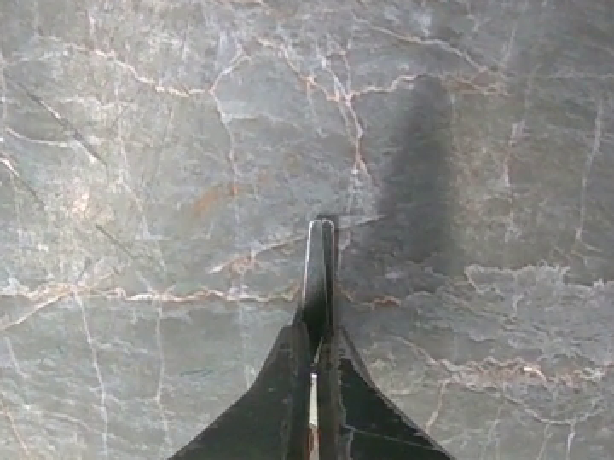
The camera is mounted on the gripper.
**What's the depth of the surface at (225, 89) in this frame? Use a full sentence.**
Looking through the camera, the surface at (225, 89) is about 14 cm away.

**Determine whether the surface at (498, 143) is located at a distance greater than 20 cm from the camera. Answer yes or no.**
No.

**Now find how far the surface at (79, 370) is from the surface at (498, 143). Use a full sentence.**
The real-world distance between the surface at (498, 143) and the surface at (79, 370) is approximately 10 cm.

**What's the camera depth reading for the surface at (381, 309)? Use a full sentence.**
The z-distance from the camera to the surface at (381, 309) is 15 cm.

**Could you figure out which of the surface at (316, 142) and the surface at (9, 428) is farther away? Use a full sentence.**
Measured from the camera, the farther of the surface at (316, 142) and the surface at (9, 428) is the surface at (9, 428).

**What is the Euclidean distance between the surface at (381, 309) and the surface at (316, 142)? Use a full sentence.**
The distance separating the surface at (381, 309) and the surface at (316, 142) is roughly 4 cm.

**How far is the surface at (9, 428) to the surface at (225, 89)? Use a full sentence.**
The actual distance between the surface at (9, 428) and the surface at (225, 89) is close to 9 cm.

